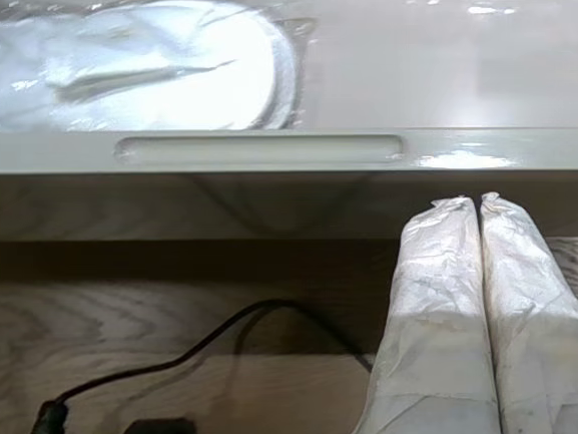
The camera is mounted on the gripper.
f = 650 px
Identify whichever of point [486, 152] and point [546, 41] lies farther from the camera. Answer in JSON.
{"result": "point [546, 41]"}
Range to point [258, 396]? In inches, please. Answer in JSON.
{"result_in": 33.5}
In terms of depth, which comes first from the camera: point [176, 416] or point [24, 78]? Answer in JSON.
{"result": "point [24, 78]"}
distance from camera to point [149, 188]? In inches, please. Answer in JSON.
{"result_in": 13.0}
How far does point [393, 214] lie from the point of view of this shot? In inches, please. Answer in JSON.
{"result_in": 15.1}
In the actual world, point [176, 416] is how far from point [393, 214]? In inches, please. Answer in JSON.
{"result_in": 23.3}
